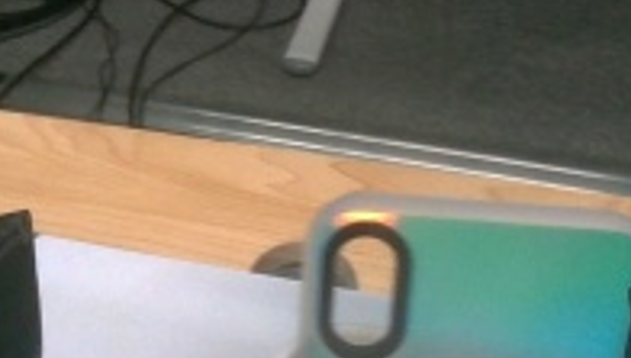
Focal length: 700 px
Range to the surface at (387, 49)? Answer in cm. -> 148.6 cm
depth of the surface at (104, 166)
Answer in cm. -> 36.9 cm
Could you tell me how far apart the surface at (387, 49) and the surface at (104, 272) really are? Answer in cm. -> 125.2 cm
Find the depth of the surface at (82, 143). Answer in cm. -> 38.1 cm
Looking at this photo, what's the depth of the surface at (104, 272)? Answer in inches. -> 11.6 in
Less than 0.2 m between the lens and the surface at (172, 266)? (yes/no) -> No
